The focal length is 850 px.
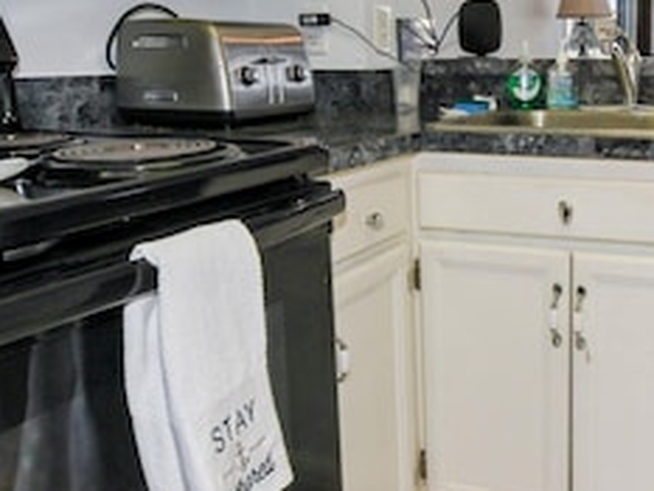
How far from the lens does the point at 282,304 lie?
119 cm

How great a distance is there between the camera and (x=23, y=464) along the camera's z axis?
0.86 meters

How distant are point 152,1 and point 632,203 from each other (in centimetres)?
106

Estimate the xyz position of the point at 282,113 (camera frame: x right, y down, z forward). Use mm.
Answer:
(-73, -258, 1703)

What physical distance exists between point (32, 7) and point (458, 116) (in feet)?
2.91

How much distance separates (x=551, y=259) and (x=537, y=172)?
0.55 ft

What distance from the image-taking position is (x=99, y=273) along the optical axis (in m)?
0.87

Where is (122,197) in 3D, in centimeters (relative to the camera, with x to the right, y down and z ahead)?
(-19, -5, 92)

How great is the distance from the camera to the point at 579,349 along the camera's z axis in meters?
1.55

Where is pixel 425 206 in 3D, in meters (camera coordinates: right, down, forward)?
(0.20, -0.08, 1.67)

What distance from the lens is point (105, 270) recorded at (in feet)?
2.86

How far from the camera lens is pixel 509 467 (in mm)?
1691

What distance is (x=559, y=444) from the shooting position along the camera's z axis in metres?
1.62

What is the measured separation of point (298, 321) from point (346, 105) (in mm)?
949

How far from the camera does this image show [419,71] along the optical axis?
7.09ft

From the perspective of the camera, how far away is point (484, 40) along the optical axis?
2229mm

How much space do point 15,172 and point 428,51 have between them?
138 cm
